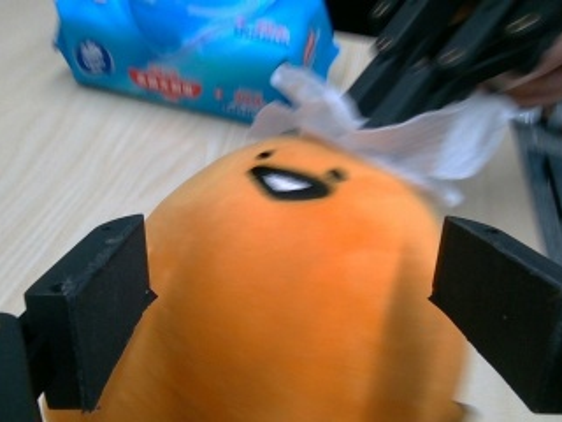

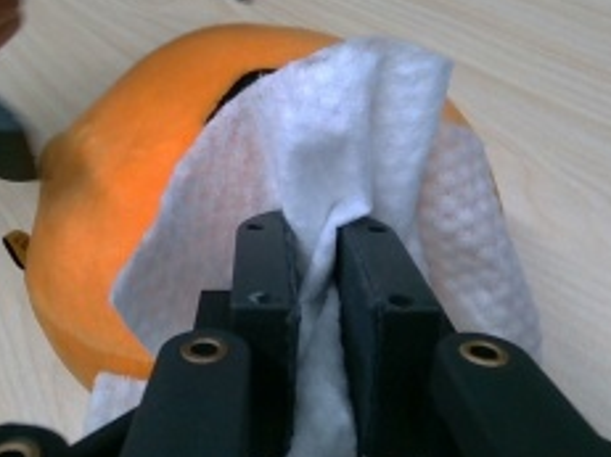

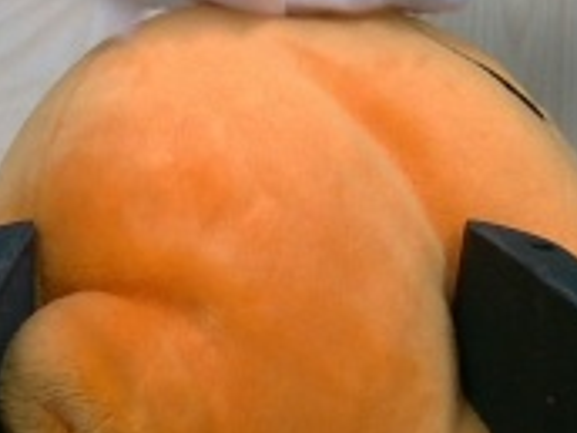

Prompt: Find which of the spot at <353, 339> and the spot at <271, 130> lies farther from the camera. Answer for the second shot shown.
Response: spot at <271, 130>

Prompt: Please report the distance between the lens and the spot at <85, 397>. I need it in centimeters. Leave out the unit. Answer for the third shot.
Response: 7.6

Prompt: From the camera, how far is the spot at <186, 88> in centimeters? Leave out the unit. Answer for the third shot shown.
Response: 9.3

